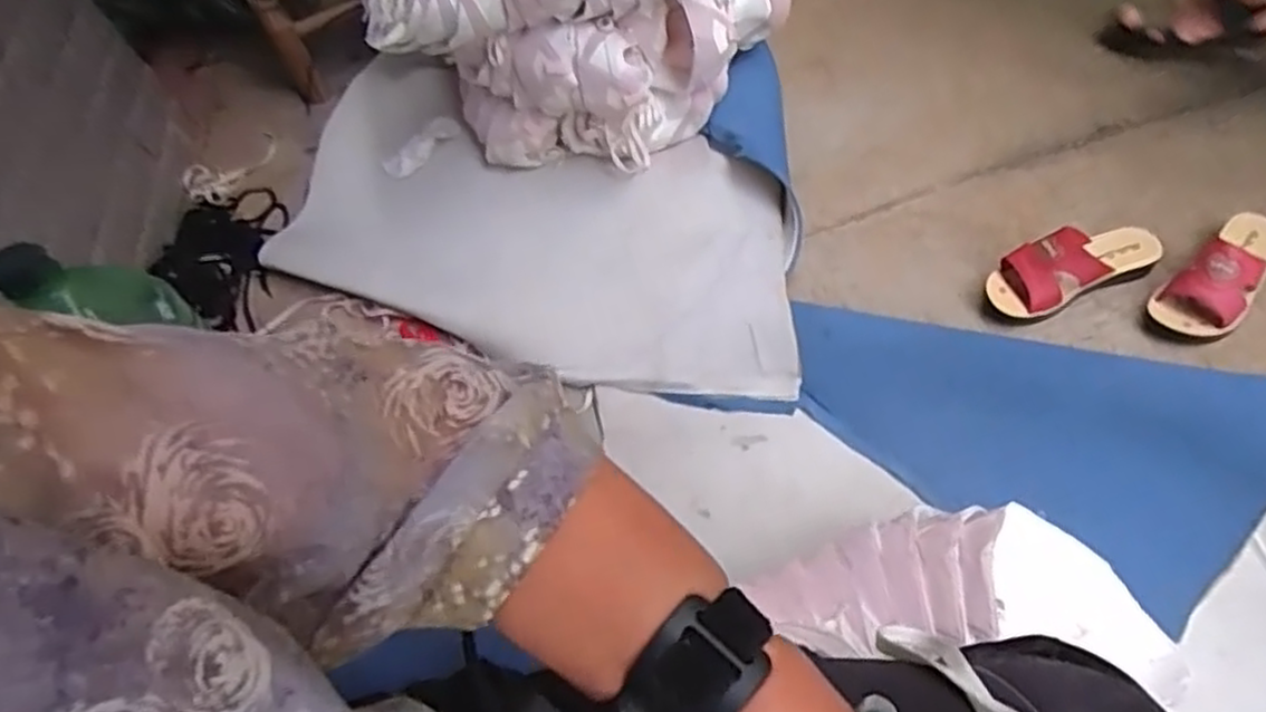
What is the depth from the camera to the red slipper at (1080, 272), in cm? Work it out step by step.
Opposite edges: (987, 306), (1148, 230)
Real span across the line of sight ≈ 21.9 cm
Span in pixels = √((1148 − 987)² + (306 − 230)²) = 178 px
Focal length ≈ 800 px
Distance from the camera = focal length × real span / span in pixels = 800 × 21.9 / 178 = 98.4 cm
